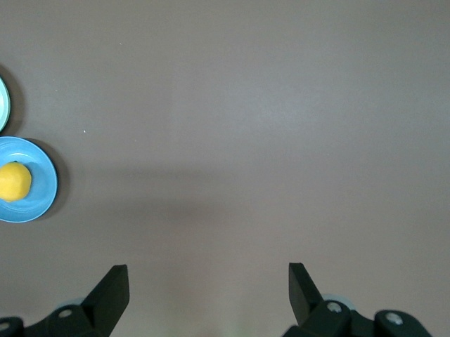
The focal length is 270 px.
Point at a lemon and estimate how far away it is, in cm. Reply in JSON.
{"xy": [15, 175], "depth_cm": 57.8}
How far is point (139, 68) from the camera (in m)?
0.60
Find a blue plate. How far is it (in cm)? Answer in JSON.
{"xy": [16, 149], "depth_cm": 61.1}
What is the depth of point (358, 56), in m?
0.59
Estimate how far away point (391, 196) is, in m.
0.64
